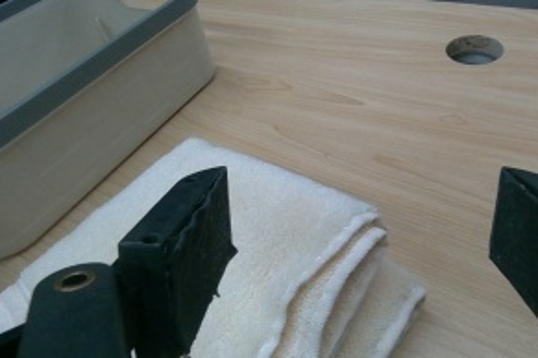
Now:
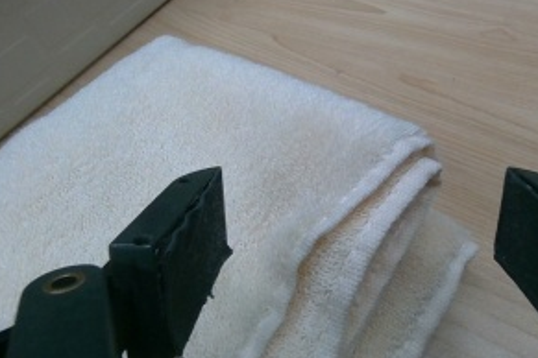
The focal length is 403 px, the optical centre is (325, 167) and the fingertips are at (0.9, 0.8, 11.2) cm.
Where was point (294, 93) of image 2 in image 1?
[285, 183]
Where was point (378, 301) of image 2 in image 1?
[346, 331]
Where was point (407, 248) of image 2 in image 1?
[365, 292]
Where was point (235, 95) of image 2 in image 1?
[244, 185]
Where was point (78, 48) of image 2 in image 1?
[122, 144]
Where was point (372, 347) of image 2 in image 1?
out of view
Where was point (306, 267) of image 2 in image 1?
[293, 307]
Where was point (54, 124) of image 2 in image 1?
[115, 210]
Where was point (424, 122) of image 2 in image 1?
[392, 194]
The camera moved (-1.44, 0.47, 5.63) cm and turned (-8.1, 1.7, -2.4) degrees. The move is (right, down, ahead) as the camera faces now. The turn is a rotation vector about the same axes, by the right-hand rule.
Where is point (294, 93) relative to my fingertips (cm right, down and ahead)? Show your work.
Same point in image 1: (285, 183)
Lens distortion: small
Without the rotation = (285, 183) rotated by (8.1, -1.7, 2.4) degrees = (273, 124)
Shift in y = 124 - 93 = 31 px
Pixels from centre = 124 - 167 = -43 px
Depth = (focal length · move down - pixels from centre · move ahead) / shift = (403 · 0.47 - (-43) · 5.63) / 31 = (189.41 - (-242.09)) / 31 = 431.5 / 31 = 13.9 cm
Right of the camera = (x - centre x) · depth / focal length = (294 - 325) · 13.9 / 403 = -1.1 cm
Down from the camera = (y - centre y) · depth / focal length = (93 - 167) · 13.9 / 403 = -2.6 cm
Offset = (right, down, depth) - fingertips = (-1.1, -2.6, 13.9) - (0.9, 0.8, 11.2) = (-2.0, -3.4, 2.7) cm
Is that point where the fingertips would close? no
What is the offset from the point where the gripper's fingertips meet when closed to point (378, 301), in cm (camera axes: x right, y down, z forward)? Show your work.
Same point in image 1: (346, 331)
Lens distortion: small
Without the rotation = (346, 331) rotated by (8.1, -1.7, 2.4) degrees = (328, 268)
Shift in x = 328 - 378 = -50 px
Pixels from centre = 328 - 325 = 3 px
Depth = (focal length · move right - pixels from centre · move ahead) / shift = (403 · (-1.44) - 3 · 5.63) / (-50) = (-580.32 - 16.89) / (-50) = -597.21 / (-50) = 11.9 cm
Right of the camera = (x - centre x) · depth / focal length = (378 - 325) · 11.9 / 403 = 1.6 cm
Down from the camera = (y - centre y) · depth / focal length = (301 - 167) · 11.9 / 403 = 4.0 cm
Offset = (right, down, depth) - fingertips = (1.6, 4.0, 11.9) - (0.9, 0.8, 11.2) = (0.7, 3.2, 0.7) cm
Is that point where the fingertips would close? no
